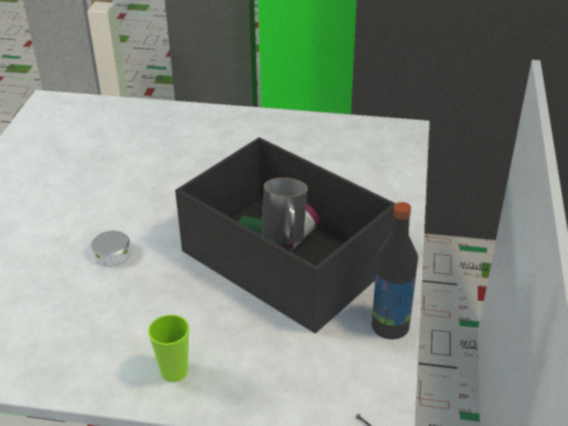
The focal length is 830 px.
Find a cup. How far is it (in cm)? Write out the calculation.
Location: (173, 352)
Endpoints: (168, 314), (168, 381)
Size in the image = 381 - 314 = 67 px
Physical size ≈ 12.5 cm
Distance = focal length × physical size / size in the image = 830 × 12.5 / 67 = 154.9 cm
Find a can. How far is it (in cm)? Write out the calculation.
Location: (111, 248)
Endpoints: (90, 248), (130, 248)
Size in the image = 130 - 90 = 40 px
Physical size ≈ 8.5 cm
Distance = focal length × physical size / size in the image = 830 × 8.5 / 40 = 176.4 cm
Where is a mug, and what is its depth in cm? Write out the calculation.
Location: (284, 210)
Endpoints: (262, 210), (305, 212)
Size in the image = √((305 - 262)² + (212 - 210)²) = 43 px
Physical size ≈ 8.6 cm
Distance = focal length × physical size / size in the image = 830 × 8.6 / 43 = 166.0 cm
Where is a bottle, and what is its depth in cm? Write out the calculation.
Location: (395, 279)
Endpoints: (376, 268), (416, 273)
Size in the image = √((416 - 376)² + (273 - 268)²) = 40 px
Physical size ≈ 7.3 cm
Distance = focal length × physical size / size in the image = 830 × 7.3 / 40 = 151.5 cm
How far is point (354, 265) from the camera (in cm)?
165.0
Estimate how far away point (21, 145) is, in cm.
216.4
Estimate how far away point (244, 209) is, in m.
1.94
